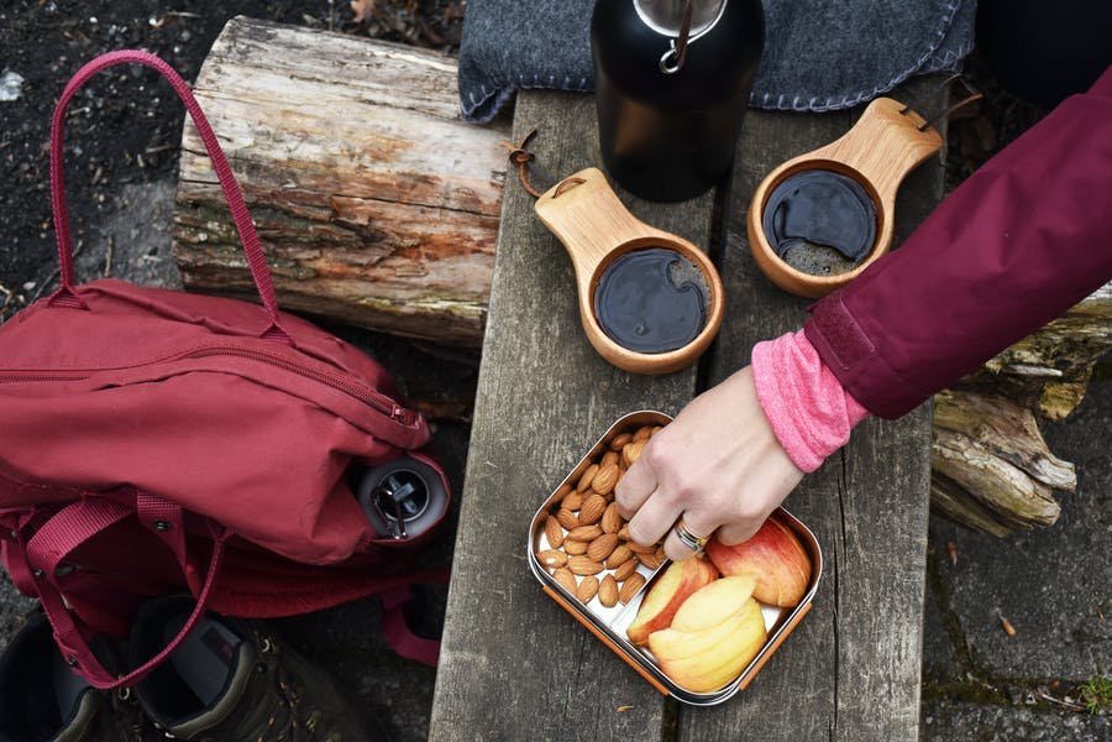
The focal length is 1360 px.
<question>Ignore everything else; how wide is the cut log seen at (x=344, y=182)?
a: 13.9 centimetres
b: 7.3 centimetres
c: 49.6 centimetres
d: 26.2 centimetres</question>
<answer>d: 26.2 centimetres</answer>
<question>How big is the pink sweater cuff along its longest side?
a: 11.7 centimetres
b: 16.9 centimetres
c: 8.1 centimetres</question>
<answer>c: 8.1 centimetres</answer>
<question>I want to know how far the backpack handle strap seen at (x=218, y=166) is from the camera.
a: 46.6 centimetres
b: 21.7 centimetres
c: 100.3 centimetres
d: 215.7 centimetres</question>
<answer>c: 100.3 centimetres</answer>
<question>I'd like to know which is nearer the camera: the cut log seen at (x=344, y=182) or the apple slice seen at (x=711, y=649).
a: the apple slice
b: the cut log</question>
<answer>a: the apple slice</answer>
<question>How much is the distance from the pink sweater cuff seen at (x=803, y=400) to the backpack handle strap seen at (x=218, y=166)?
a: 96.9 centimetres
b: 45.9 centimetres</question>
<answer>b: 45.9 centimetres</answer>
